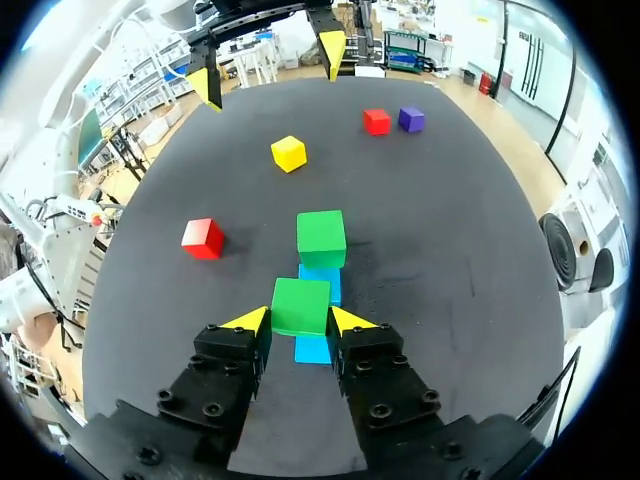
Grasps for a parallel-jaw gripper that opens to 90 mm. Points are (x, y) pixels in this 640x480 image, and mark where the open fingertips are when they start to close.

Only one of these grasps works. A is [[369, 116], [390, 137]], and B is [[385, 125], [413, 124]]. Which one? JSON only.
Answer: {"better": "A", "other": "finger_hits_object"}

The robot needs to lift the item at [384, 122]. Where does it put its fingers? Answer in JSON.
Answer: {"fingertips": [[360, 128], [390, 124]]}

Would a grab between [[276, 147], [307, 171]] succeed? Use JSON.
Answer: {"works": true}

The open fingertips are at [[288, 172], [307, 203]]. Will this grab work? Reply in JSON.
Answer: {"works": false, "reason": "misses"}

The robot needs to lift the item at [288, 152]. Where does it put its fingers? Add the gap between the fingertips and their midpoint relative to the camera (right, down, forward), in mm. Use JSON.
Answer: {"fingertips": [[272, 168], [306, 149]], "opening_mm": 53, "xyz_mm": [-20, -94, 256]}

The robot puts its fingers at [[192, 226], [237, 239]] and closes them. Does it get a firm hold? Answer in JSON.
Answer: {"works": true}

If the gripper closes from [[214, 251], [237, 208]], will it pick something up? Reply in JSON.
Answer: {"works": false, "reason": "finger_hits_object"}

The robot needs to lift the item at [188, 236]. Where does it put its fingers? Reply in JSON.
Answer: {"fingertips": [[196, 267], [217, 222]]}

